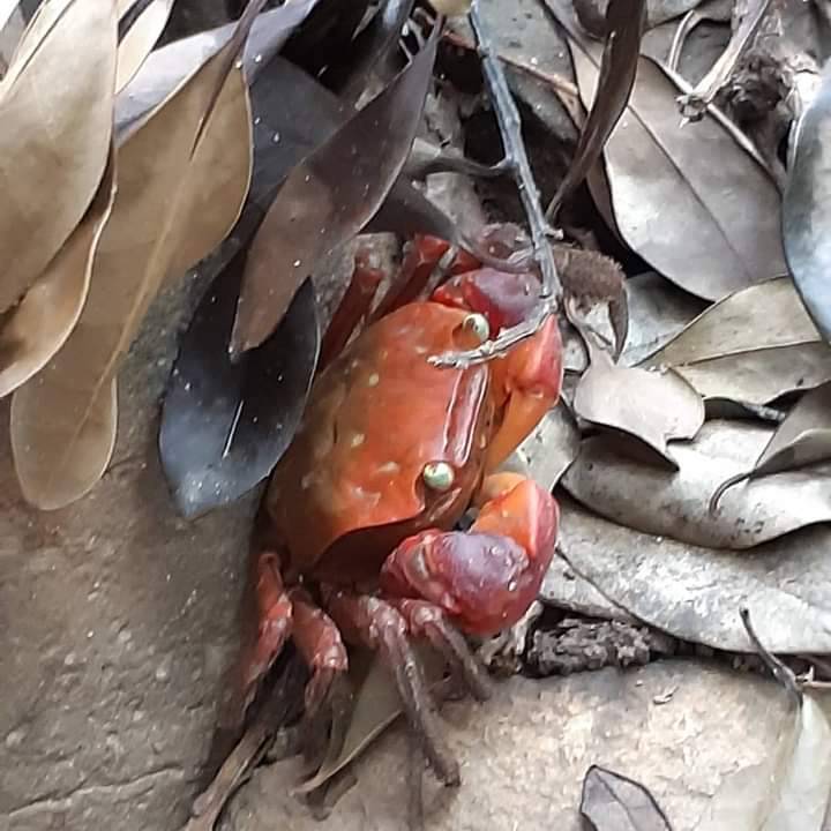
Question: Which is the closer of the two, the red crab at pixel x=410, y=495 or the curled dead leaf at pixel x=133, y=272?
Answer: the curled dead leaf

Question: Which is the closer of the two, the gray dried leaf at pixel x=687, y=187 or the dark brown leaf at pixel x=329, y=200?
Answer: the dark brown leaf

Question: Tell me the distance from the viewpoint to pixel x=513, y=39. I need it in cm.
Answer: ~38.3 centimetres

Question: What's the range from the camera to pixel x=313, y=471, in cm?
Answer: ~33.5 centimetres

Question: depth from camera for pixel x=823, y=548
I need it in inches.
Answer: ~13.4 inches

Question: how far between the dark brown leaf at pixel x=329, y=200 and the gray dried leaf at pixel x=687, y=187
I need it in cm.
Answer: ~9.0 centimetres

